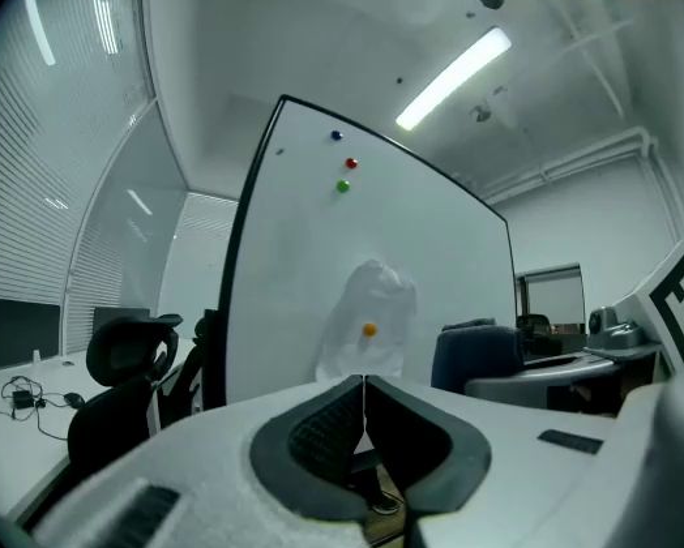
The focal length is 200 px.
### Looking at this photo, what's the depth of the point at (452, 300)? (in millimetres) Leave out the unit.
561

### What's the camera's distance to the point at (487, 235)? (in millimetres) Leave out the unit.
762

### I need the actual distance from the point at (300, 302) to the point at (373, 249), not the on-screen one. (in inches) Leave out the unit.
8.3

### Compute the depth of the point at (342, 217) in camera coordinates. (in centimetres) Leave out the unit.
44.6

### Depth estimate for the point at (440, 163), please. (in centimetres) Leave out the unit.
279.6

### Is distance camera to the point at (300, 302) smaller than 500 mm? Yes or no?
yes

